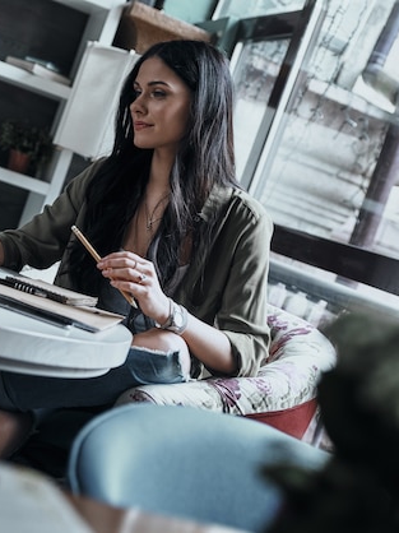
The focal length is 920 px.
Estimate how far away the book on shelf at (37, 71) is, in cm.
390.4
